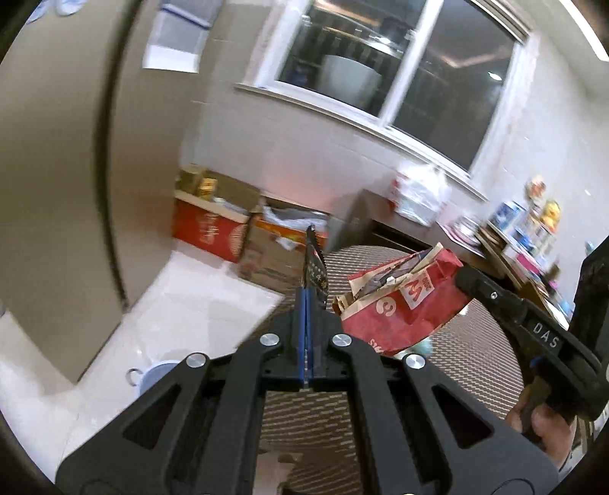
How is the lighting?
Bright indoor lighting.
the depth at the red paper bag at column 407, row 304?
About 16.2 cm.
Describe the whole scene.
This is an indoor room with a pale tiled wall, a white-framed window and a shiny light floor. A round table with a woven-looking top stands in the middle, with open cardboard boxes behind it and large metallic doors on the left. A black gripper fills the foreground, and a hand is visible at the right.
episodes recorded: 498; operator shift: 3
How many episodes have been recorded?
498 episodes have been recorded.
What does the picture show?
A black gripper is over a round woven-topped table, with a red bag in view and cardboard boxes by the wall behind.
